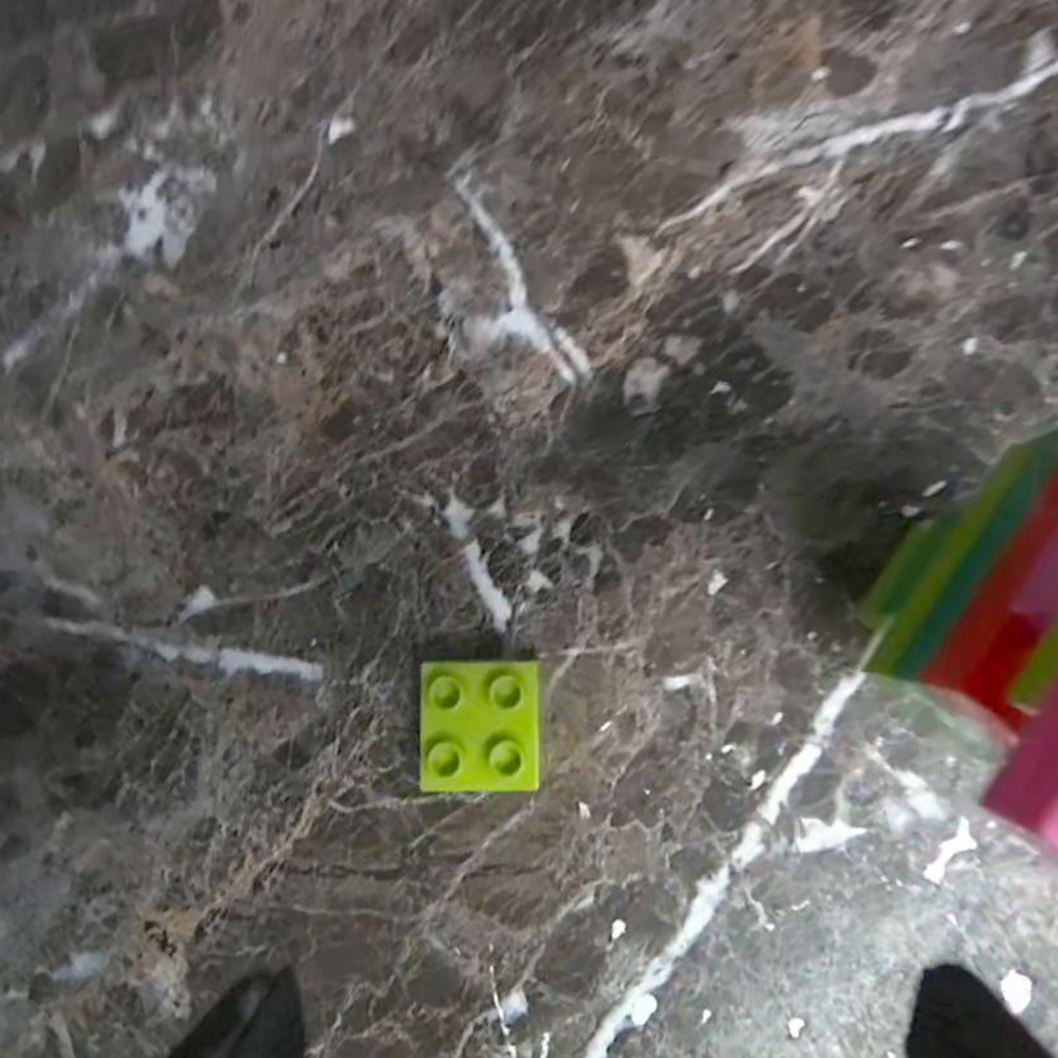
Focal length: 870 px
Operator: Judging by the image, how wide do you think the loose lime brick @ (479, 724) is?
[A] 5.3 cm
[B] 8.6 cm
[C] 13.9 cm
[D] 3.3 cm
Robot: [D] 3.3 cm
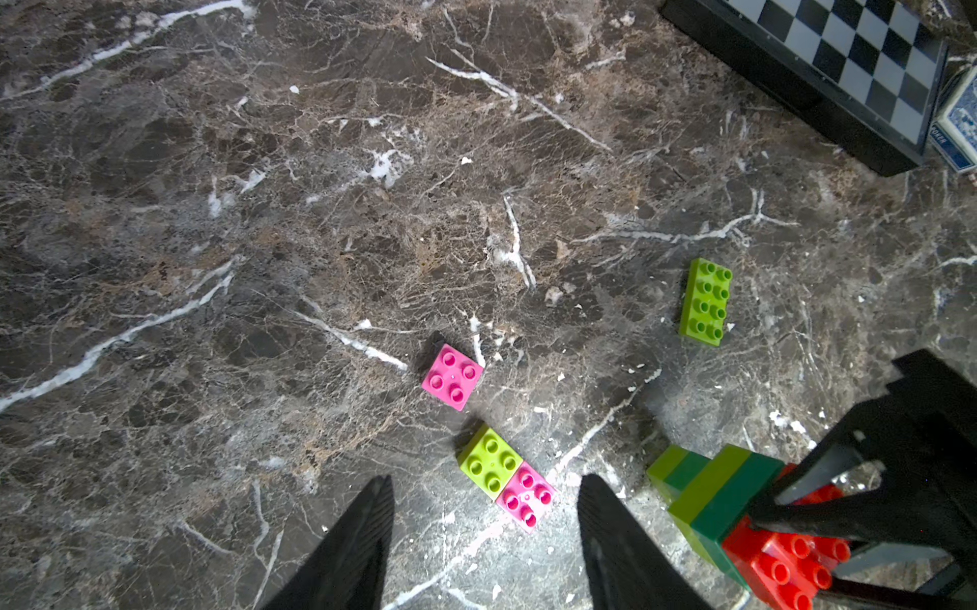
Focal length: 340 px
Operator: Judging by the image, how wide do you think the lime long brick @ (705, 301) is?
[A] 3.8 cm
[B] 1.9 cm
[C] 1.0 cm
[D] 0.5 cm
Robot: [A] 3.8 cm
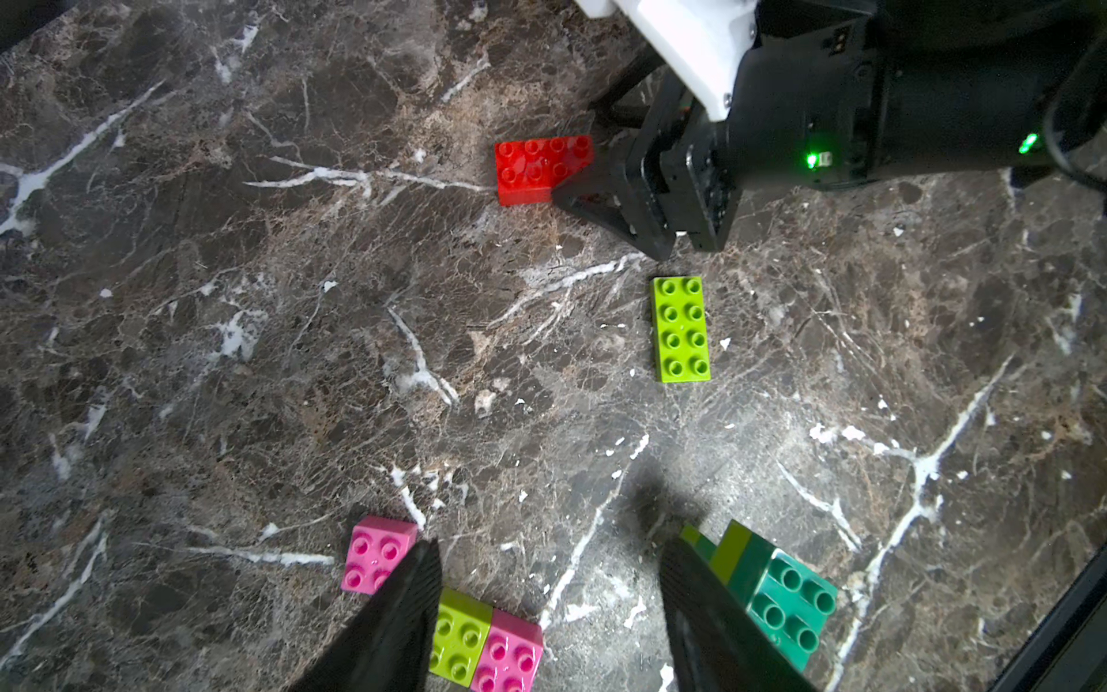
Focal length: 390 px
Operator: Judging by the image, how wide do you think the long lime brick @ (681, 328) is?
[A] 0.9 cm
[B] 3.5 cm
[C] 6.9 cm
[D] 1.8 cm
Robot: [B] 3.5 cm
